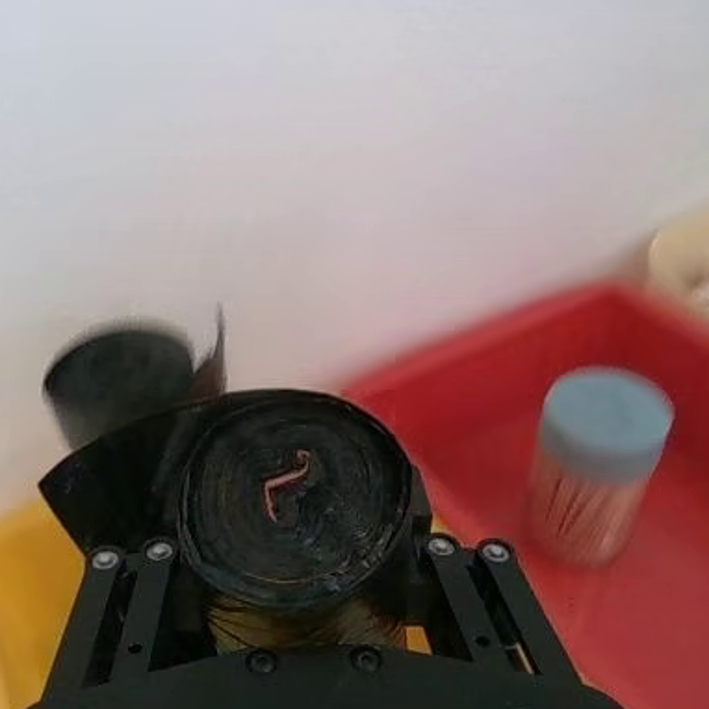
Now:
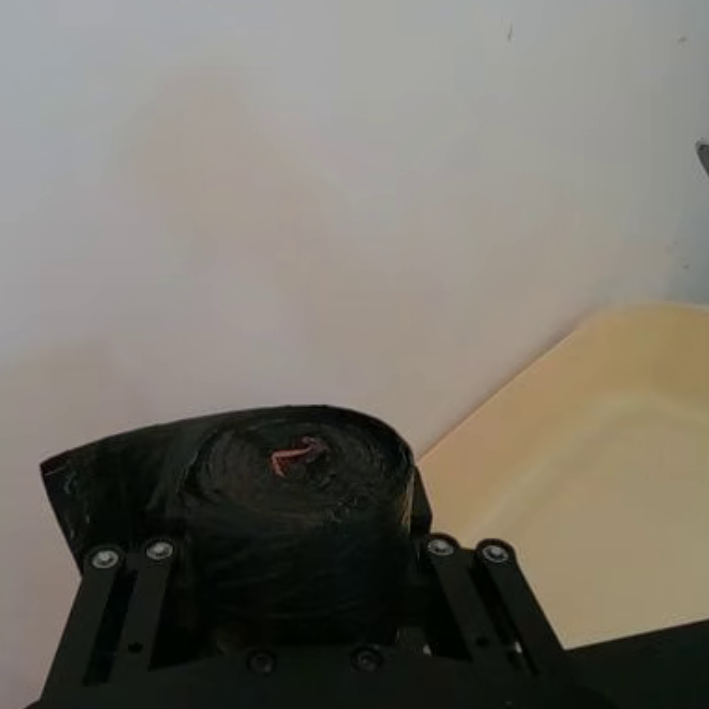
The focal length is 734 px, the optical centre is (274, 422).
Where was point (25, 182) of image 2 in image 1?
out of view
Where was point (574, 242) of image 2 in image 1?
out of view
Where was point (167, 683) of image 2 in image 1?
on the gripper
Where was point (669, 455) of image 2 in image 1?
out of view
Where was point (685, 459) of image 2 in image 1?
out of view
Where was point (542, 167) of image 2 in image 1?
out of view
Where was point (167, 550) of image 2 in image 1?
on the gripper
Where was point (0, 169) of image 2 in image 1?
out of view
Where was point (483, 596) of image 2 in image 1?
on the gripper
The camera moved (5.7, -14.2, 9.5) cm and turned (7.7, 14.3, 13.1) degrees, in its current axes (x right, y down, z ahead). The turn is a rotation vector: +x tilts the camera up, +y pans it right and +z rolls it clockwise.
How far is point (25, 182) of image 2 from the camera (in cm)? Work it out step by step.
Same point in image 1: out of view, so can't triangulate
Depth ≈ 21.1 cm
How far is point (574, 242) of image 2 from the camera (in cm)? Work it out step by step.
Same point in image 1: out of view, so can't triangulate
Depth ≈ 47.3 cm
